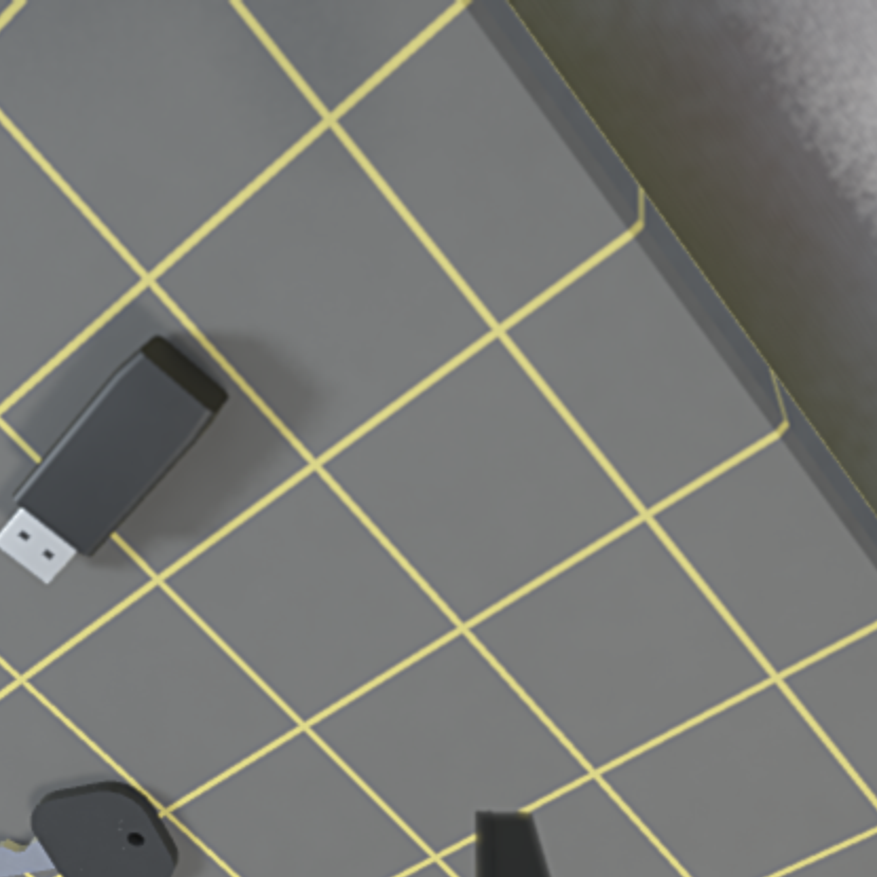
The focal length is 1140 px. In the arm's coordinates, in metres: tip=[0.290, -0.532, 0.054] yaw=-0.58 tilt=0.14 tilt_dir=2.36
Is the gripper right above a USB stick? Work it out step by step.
USB stick: pixel (110, 457)
Going straight down, the gripper lands at: (326, 475)
Error right in the image: about -0.034 m
Error up in the image: about 0.006 m
Image right, in the arm's axes = (cos(yaw), sin(yaw)) = (cos(-0.58), sin(-0.58)) = (0.836, -0.548)
Image up, in the arm's axes = (-sin(yaw), cos(yaw)) = (0.548, 0.836)
Move = error right * image right + error up * image up = -0.034 * (0.836, -0.548) + 0.006 * (0.548, 0.836) = (-0.025, 0.024) m
Target = tip + move = (0.290, -0.532) + (-0.025, 0.024) = (0.265, -0.508) m
Distance to move = sqrt((-0.025)^2 + 0.024^2) = 0.035 m
Lined up (within 0.02 m)? 0.035 >= 0.02, so no
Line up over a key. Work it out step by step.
Key: pixel (87, 842)
Going straight down, the gripper lands at: (326, 475)
Error right in the image: about -0.057 m
Error up in the image: about -0.089 m
Image right, in the arm's axes = (cos(yaw), sin(yaw)) = (cos(-0.58), sin(-0.58)) = (0.836, -0.548)
Image up, in the arm's axes = (-sin(yaw), cos(yaw)) = (0.548, 0.836)
Move = error right * image right + error up * image up = -0.057 * (0.836, -0.548) + (-0.089) * (0.548, 0.836) = (-0.096, -0.043) m
Target = tip + move = (0.290, -0.532) + (-0.096, -0.043) = (0.194, -0.575) m
Distance to move = sqrt((-0.096)^2 + (-0.043)^2) = 0.105 m
Lined up before the move (within 0.02 m)? 0.105 >= 0.02, so no
